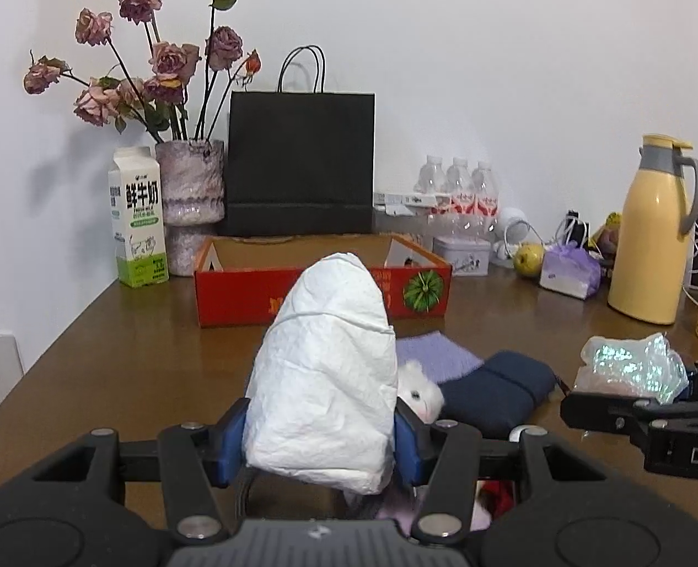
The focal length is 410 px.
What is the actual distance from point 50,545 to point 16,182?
93.2 centimetres

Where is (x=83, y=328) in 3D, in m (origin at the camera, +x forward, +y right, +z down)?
(0.446, -0.339, 0.054)

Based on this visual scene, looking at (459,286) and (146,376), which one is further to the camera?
(459,286)

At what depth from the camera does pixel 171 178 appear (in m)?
0.618

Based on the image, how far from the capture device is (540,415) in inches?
12.50

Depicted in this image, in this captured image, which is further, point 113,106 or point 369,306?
point 113,106

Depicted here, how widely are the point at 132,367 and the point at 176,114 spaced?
0.427 metres

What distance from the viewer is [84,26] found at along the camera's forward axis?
0.445 meters

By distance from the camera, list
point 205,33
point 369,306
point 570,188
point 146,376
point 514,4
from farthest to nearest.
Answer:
point 570,188, point 514,4, point 205,33, point 146,376, point 369,306

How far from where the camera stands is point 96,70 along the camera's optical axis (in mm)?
628

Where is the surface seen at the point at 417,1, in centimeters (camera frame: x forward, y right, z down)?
(71.9, 15.6, -60.0)

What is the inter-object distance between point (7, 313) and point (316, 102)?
2.706 feet

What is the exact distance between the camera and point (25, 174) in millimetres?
647

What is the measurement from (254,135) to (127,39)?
36.9cm

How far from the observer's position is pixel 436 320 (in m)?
0.523

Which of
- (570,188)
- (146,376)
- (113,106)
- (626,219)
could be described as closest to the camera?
(146,376)

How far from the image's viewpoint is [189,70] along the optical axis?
520 mm

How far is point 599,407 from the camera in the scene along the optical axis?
0.531 ft

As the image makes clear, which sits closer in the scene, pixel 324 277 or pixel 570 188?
pixel 324 277

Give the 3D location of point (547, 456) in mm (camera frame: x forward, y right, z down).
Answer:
(87, 50, 42)

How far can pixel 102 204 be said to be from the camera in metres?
0.709

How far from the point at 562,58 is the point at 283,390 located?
106.7cm

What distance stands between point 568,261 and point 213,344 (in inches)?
23.67
